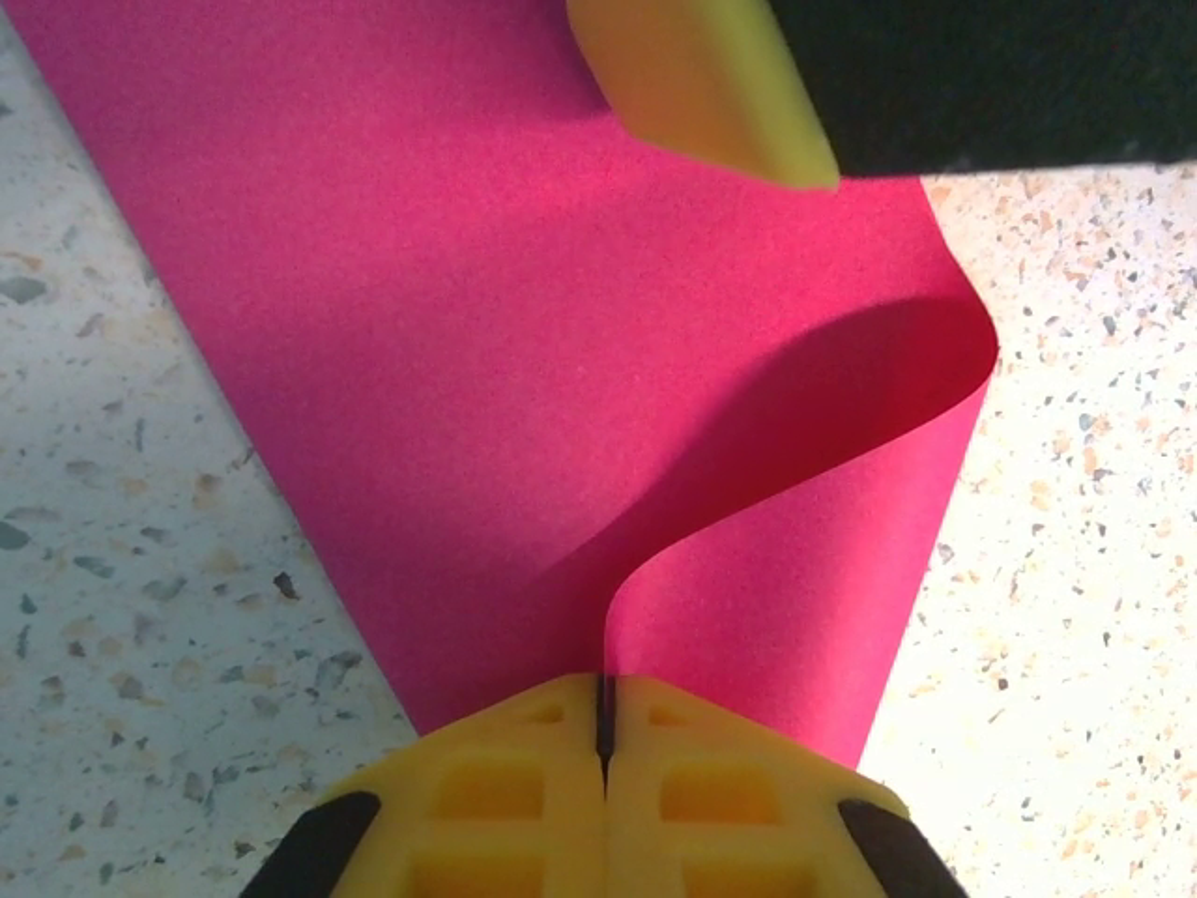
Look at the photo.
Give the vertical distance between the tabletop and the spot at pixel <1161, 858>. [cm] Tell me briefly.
Its height is 0.0 cm.
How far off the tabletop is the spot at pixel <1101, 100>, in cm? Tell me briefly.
It's 5.7 cm up.
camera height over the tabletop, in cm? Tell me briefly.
The camera is at 9.2 cm.
